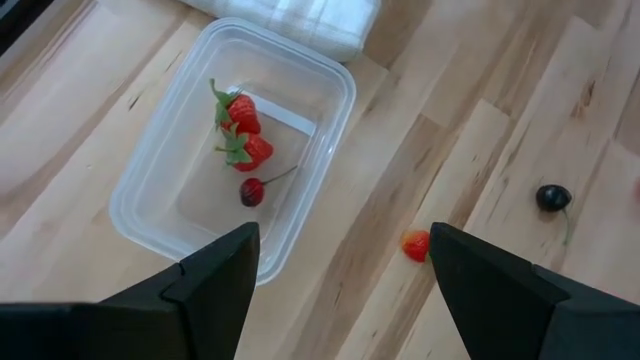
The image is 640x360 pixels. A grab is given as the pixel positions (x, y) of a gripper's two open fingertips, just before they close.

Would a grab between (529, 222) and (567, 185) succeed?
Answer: Yes

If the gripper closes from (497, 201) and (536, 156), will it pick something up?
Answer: No

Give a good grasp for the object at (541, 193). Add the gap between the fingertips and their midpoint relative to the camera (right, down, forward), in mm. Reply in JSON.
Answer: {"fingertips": [[539, 174], [550, 223]], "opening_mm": 46, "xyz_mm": [208, 15, 300]}

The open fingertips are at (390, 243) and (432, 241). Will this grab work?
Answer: Yes

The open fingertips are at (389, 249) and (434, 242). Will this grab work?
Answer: Yes

